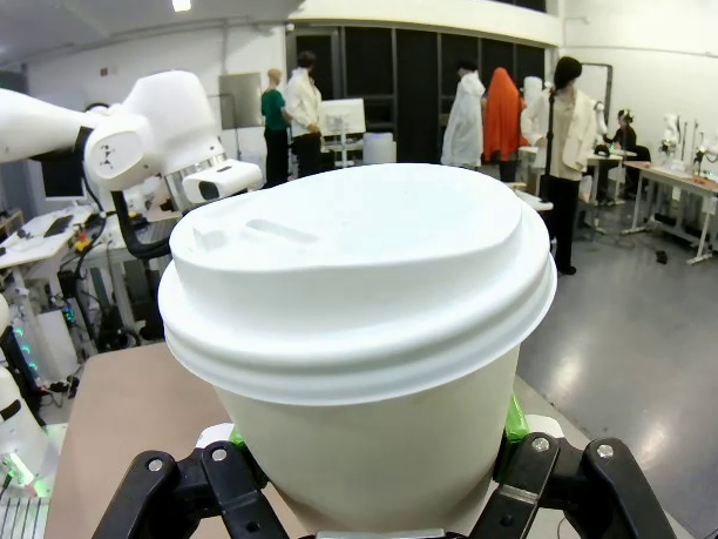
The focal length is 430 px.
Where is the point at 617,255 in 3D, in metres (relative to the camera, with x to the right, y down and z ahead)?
(2.544, -0.148, 3.680)

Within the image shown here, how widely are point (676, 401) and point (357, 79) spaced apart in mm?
6117

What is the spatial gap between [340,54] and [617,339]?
18.578 ft

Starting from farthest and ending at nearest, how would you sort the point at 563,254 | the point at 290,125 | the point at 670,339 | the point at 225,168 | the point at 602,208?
1. the point at 602,208
2. the point at 290,125
3. the point at 563,254
4. the point at 670,339
5. the point at 225,168

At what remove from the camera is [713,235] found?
3.581 metres

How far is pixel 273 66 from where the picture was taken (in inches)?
231.59

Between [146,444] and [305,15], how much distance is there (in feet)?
21.010

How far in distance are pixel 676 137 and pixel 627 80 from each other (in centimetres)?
238.5

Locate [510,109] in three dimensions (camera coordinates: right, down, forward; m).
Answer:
(1.504, -1.590, 3.868)

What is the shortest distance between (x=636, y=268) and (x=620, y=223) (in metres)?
1.407

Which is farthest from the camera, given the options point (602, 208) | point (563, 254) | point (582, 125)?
point (602, 208)

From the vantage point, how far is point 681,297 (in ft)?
9.191

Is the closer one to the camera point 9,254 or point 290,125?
point 9,254

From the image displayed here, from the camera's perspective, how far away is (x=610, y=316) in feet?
8.689

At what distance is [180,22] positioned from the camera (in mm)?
4948

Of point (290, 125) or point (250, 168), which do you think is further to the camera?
point (290, 125)

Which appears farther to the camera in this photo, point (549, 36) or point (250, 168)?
point (549, 36)

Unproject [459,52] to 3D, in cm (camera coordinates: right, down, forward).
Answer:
(171.5, -374.0, 657.7)

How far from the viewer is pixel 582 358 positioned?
2223 mm

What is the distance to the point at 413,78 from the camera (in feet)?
21.379

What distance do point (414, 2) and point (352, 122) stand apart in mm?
2850

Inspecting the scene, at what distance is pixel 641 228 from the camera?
4.366 meters

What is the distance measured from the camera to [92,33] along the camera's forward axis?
166.18 inches
